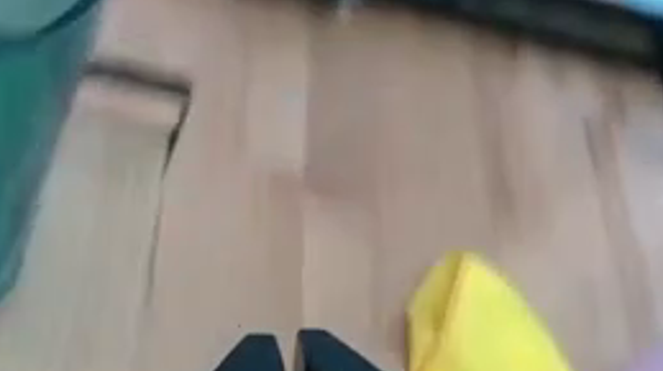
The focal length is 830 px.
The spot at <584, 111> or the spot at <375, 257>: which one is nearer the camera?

the spot at <375, 257>

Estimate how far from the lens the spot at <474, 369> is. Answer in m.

0.497m

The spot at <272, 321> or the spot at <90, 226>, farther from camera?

the spot at <272, 321>

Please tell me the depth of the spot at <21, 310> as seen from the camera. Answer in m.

0.294m

